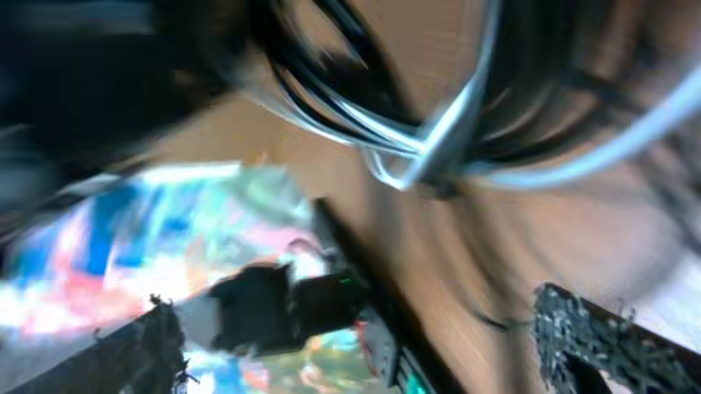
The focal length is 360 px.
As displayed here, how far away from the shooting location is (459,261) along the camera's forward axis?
258mm

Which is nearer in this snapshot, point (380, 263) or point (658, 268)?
point (658, 268)

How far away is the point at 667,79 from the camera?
129 mm

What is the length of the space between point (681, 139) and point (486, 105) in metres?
0.101

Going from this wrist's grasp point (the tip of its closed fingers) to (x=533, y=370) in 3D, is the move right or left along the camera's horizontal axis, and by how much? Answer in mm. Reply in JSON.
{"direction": "right", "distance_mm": 45}

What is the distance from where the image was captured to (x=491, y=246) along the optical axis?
8.90 inches

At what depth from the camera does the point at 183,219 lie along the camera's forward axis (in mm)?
898

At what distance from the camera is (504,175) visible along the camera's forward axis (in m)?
0.209

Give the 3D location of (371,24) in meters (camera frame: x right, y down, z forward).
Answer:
(0.024, -0.165, 0.342)

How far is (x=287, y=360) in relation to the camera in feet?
4.089

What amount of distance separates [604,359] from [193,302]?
340 millimetres

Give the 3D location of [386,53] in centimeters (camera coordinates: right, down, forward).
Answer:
(3.5, -13.0, 32.4)

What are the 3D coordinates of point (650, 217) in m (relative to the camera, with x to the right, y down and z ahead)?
(0.120, 0.009, 0.140)

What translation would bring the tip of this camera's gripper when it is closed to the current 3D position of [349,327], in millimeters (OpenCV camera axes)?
(3, 109, 290)

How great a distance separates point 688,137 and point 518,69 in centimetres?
8.5

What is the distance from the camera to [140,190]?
0.832 meters

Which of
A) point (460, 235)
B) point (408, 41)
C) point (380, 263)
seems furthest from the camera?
point (380, 263)

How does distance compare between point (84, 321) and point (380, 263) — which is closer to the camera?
point (380, 263)

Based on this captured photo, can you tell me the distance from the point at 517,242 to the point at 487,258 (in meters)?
0.030

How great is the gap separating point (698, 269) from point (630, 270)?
23mm

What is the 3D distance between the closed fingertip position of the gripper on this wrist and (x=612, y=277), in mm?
133

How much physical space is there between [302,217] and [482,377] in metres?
0.808

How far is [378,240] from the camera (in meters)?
0.388

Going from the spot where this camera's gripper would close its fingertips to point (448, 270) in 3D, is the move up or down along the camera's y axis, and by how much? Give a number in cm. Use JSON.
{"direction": "down", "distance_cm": 2.3}

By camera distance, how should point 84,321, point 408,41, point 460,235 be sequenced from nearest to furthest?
point 460,235
point 408,41
point 84,321

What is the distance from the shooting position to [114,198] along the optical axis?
2.683 feet

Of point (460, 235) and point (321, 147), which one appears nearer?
point (460, 235)
